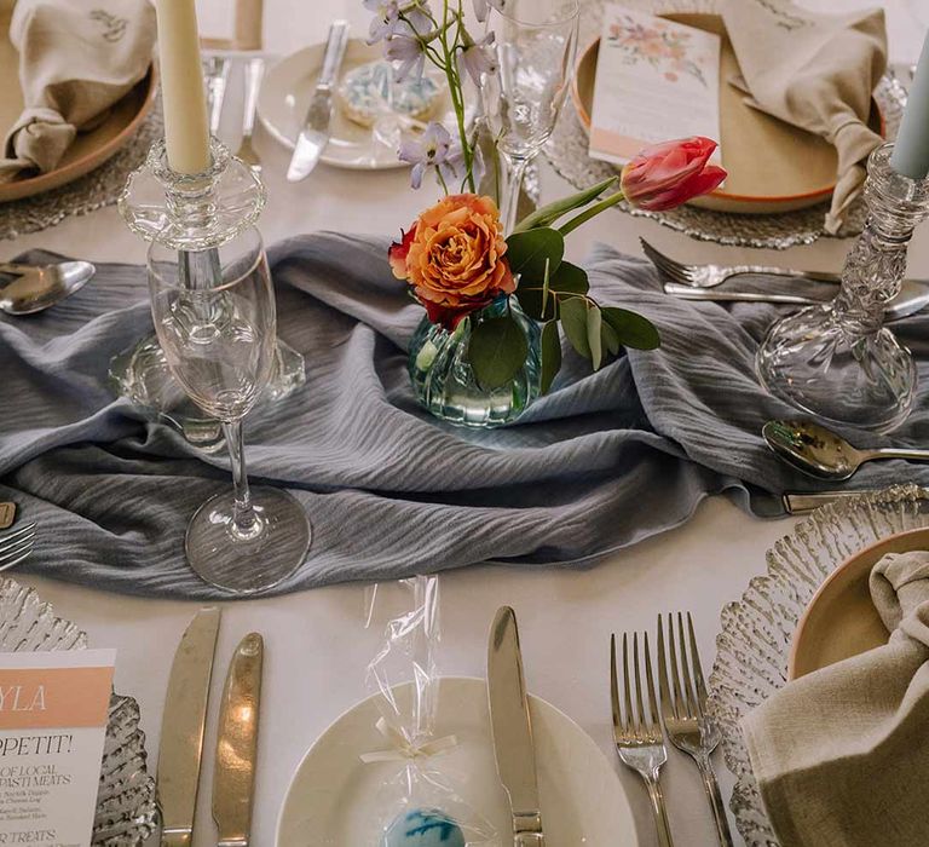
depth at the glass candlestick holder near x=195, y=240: 77.5 cm
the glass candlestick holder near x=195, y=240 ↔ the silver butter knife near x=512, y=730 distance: 29.8 cm
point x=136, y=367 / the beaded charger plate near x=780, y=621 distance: 43.3 cm
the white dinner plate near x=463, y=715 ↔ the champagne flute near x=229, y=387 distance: 21.5 cm
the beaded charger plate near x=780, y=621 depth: 83.0 cm
